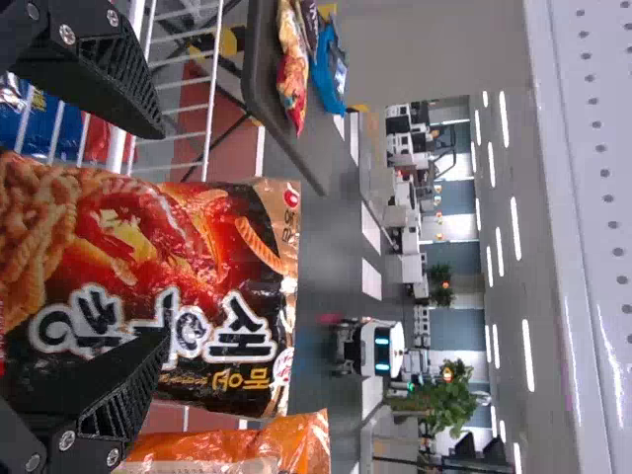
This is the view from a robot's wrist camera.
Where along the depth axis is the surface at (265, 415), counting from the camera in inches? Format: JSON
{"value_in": 9.8}
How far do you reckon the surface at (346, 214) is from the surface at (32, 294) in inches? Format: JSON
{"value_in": 189.7}
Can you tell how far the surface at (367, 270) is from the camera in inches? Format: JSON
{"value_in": 232.7}
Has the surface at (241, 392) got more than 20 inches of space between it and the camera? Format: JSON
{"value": false}
